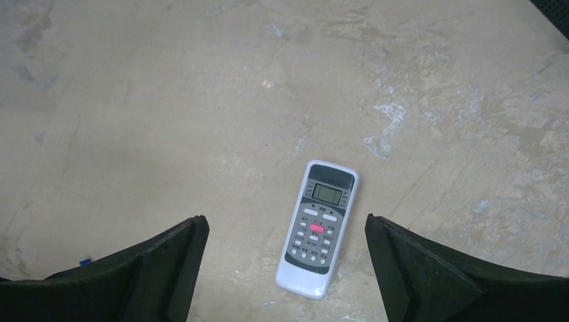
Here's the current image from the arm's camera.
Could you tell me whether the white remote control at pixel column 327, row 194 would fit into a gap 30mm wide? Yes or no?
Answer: no
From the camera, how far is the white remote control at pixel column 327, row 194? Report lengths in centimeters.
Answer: about 28.7cm
